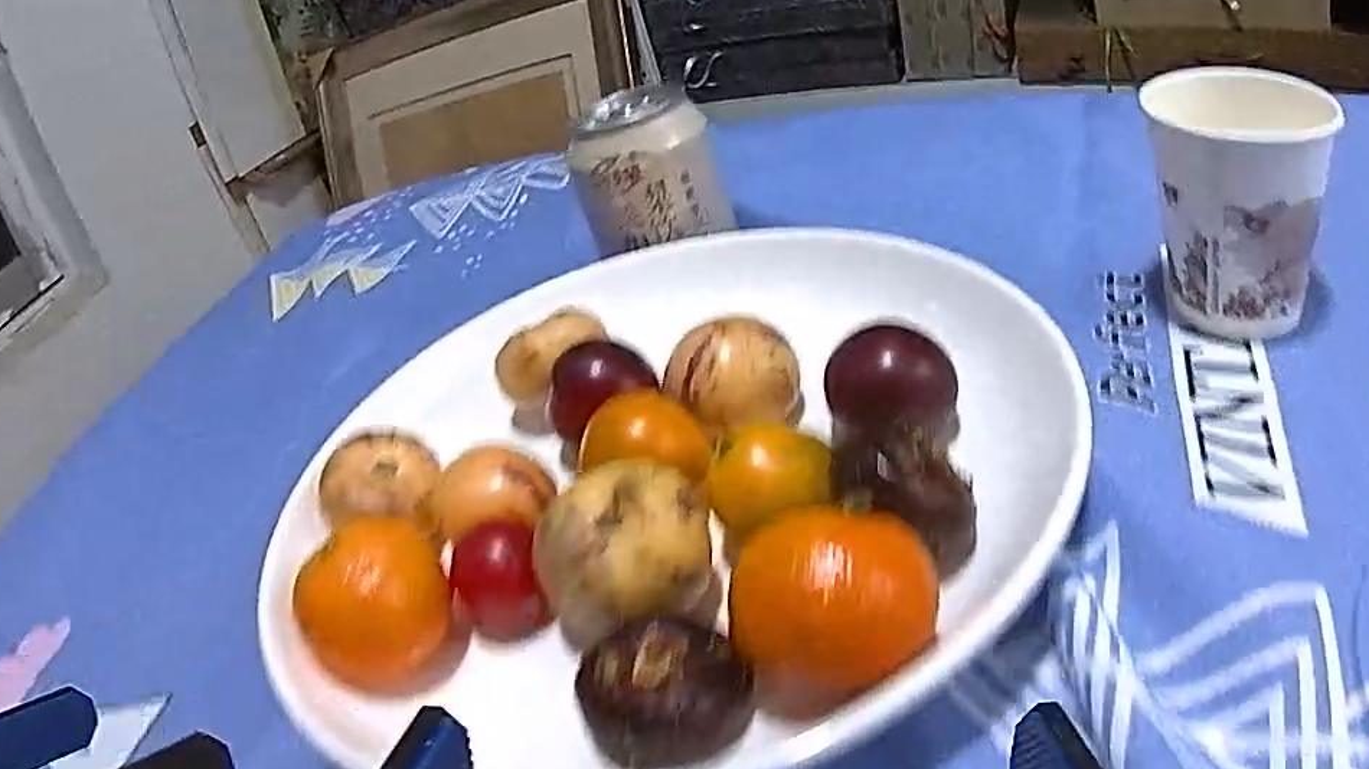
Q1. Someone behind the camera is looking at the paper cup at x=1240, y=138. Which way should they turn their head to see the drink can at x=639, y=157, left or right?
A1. Left.

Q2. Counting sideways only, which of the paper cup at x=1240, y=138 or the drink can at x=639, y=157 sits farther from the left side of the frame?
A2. The paper cup.

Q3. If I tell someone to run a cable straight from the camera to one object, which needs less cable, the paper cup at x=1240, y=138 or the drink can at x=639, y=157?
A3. The paper cup.

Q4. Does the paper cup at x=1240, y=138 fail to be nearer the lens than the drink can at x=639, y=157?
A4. No.

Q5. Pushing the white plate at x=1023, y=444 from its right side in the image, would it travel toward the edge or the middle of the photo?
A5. The middle.

